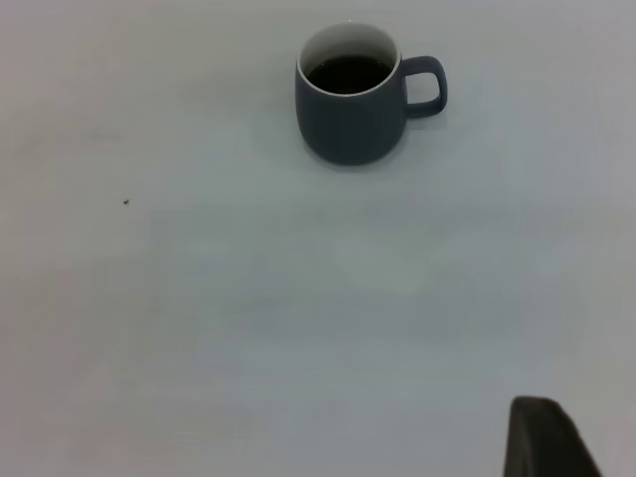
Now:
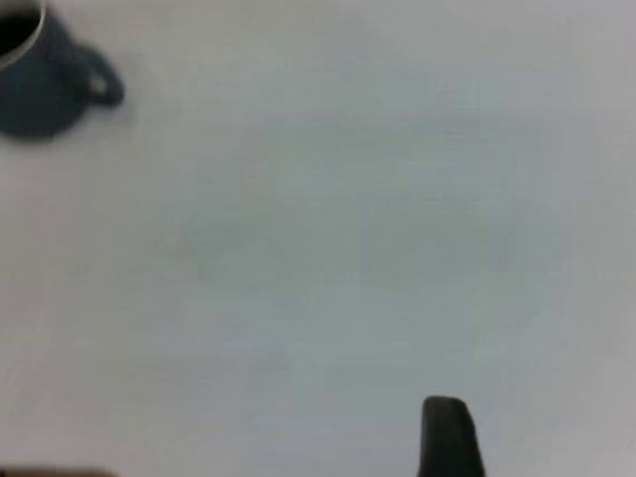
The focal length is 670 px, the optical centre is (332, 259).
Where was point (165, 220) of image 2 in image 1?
[223, 281]
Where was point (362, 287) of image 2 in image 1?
[410, 350]
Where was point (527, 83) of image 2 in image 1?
[570, 160]
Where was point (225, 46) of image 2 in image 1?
[285, 124]
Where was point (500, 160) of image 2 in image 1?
[545, 231]
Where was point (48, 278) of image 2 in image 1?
[112, 333]
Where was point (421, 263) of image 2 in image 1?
[467, 328]
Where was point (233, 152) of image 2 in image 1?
[289, 220]
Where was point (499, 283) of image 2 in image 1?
[546, 350]
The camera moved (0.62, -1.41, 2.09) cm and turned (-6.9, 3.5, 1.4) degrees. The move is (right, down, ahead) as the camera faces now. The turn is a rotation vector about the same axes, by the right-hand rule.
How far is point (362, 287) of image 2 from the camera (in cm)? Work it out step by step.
In image 1: (410, 350)
Lens distortion: small
With the camera's turn undone = (410, 350) rotated by (6.9, -3.5, -1.4) degrees = (369, 267)
Disparity in y = 267 - 287 = -20 px
Pixels from centre = 267 - 259 = 8 px
Depth = (focal length × move down - pixels from centre × move ahead) / disparity = (670 × (-1.41) - 8 × 2.09) / (-20) = (-944.7 - 16.72) / (-20) = -961.42 / (-20) = 48.1 cm
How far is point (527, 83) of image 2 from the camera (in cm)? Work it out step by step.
In image 1: (570, 160)
Lens distortion: small
With the camera's turn undone = (570, 160) rotated by (6.9, -3.5, -1.4) degrees = (527, 73)
Disparity in y = 73 - 83 = -10 px
Pixels from centre = 73 - 259 = -186 px
Depth = (focal length × move down - pixels from centre × move ahead) / disparity = (670 × (-1.41) - (-186) × 2.09) / (-10) = (-944.7 - (-388.74)) / (-10) = -555.96 / (-10) = 55.6 cm
